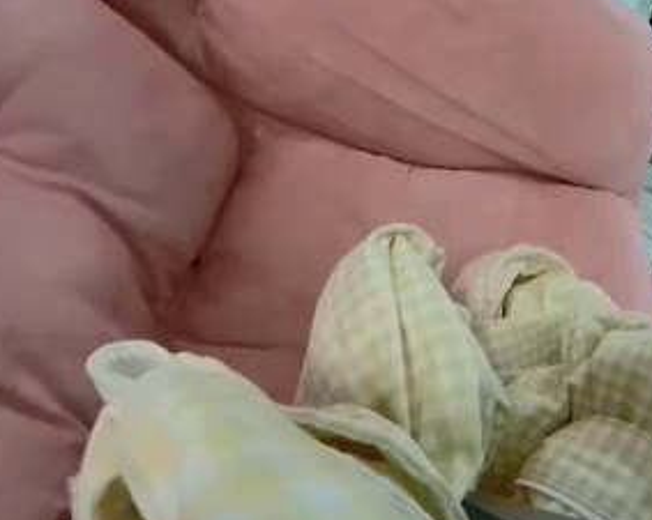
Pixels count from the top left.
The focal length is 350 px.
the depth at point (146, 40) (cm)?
21.8
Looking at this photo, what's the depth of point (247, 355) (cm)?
20.3
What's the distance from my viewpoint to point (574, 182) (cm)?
26.2
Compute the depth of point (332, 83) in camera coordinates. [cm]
24.3
